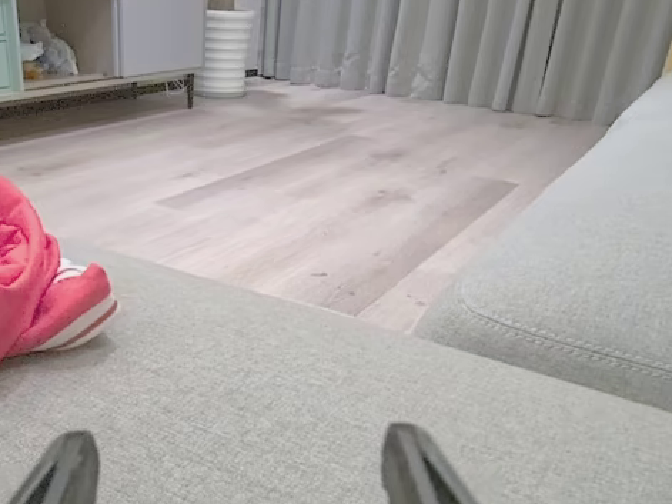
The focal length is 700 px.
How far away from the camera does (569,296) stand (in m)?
0.576

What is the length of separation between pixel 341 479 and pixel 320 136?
262.7 cm

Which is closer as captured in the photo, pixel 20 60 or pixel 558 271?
pixel 558 271

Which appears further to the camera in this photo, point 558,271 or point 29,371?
point 558,271

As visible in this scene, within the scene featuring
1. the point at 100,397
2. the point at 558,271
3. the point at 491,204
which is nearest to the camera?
the point at 100,397

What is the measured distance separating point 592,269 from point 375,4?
351.8 centimetres

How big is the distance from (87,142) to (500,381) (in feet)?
7.793

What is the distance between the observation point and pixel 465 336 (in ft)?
1.867

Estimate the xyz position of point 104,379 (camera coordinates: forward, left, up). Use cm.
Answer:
(31.7, 10.8, -5.8)

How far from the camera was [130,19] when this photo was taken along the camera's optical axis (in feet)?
8.987

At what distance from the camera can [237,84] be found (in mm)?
3526

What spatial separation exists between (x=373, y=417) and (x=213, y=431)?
0.240ft

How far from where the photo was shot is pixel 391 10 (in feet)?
12.745

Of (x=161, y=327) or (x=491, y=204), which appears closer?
(x=161, y=327)

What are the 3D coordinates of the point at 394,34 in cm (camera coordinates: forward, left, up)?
(390.2, -27.2, 106.3)

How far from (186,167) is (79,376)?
2.013 m

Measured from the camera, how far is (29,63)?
2561mm

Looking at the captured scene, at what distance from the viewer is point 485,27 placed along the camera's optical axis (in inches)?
146.21

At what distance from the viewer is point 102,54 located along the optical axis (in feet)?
9.018

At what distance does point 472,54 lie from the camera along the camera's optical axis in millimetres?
3770

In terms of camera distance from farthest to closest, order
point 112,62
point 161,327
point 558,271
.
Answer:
1. point 112,62
2. point 558,271
3. point 161,327

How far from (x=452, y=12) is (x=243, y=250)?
2.525 meters

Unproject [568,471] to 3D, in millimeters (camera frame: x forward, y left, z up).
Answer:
(290, -94, -89)
